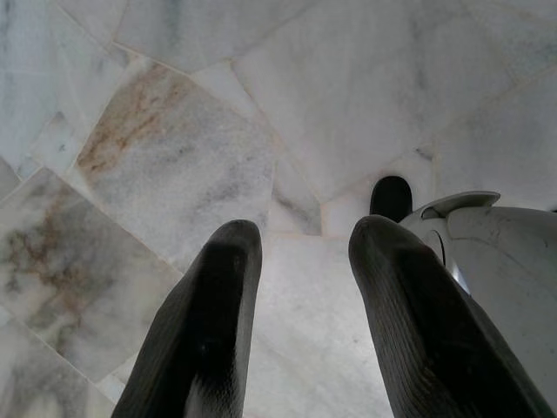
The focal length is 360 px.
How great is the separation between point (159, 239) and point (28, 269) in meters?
0.327

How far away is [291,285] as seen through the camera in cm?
68.6

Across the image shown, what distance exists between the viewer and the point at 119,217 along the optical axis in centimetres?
73.9

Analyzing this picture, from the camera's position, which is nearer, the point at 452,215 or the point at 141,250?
the point at 452,215

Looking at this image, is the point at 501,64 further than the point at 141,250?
No

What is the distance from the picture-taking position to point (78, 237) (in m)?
0.758

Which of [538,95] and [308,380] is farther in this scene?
[308,380]

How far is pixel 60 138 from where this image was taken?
2.457 ft

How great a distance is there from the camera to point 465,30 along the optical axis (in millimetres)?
607

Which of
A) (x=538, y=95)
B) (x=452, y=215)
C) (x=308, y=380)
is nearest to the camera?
(x=452, y=215)

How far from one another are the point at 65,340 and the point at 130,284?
0.210 meters

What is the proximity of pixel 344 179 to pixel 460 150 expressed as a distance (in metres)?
0.209

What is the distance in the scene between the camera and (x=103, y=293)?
0.758 m

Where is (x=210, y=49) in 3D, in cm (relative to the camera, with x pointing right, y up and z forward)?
(-13.6, 30.8, 67.9)

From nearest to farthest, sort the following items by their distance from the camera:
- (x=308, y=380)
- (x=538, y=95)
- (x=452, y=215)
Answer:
1. (x=452, y=215)
2. (x=538, y=95)
3. (x=308, y=380)

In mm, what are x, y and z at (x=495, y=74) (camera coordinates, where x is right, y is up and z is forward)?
(370, 232, 604)

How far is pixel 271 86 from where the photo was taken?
66.4cm

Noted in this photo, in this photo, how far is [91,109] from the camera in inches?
28.78

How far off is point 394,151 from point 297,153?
17.7 centimetres

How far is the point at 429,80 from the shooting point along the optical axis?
0.620 metres

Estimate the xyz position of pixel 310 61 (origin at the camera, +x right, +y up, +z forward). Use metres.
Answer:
(0.054, 0.272, 0.650)

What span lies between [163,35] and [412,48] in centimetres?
47.4

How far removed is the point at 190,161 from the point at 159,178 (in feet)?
0.246
